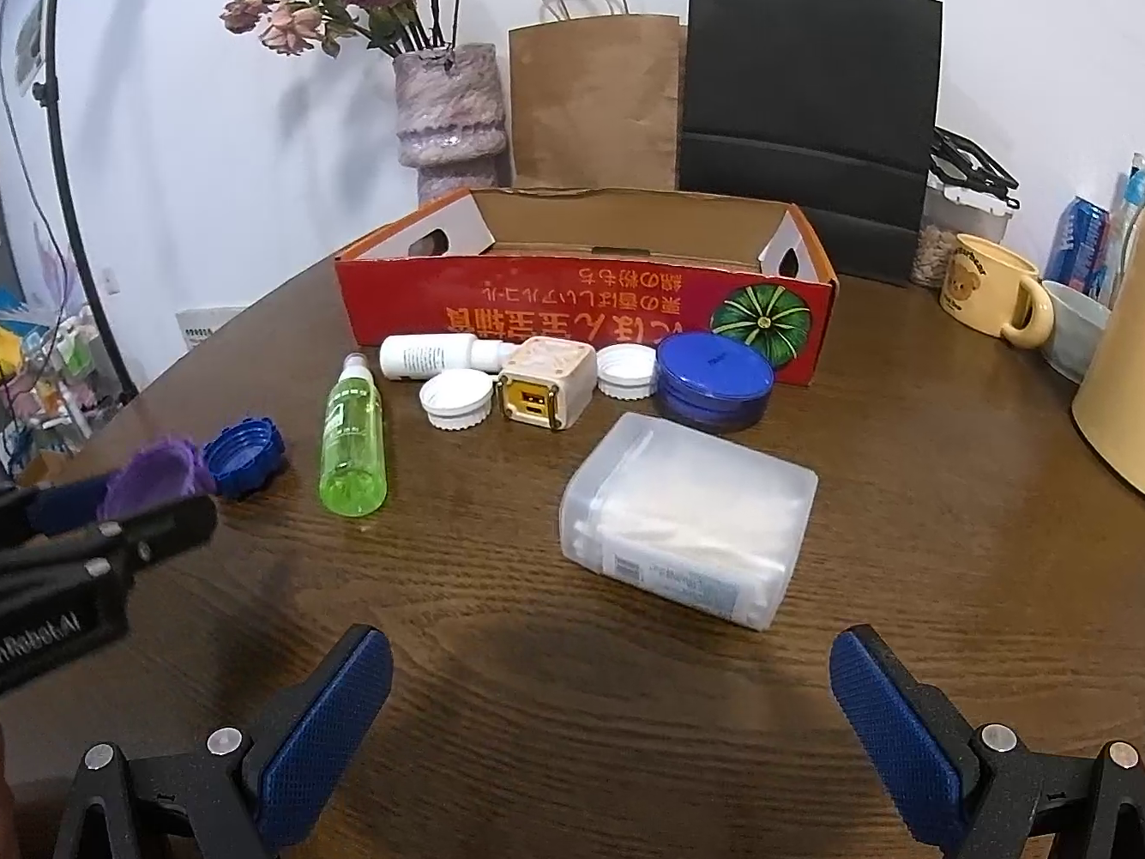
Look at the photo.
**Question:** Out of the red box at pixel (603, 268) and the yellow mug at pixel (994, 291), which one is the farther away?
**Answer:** yellow mug

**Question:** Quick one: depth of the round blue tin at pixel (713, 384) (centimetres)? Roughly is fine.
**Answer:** 26

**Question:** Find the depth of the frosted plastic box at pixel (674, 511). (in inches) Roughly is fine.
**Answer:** 7

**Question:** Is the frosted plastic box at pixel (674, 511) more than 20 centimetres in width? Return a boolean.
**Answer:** False

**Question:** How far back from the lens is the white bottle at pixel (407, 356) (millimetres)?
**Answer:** 297

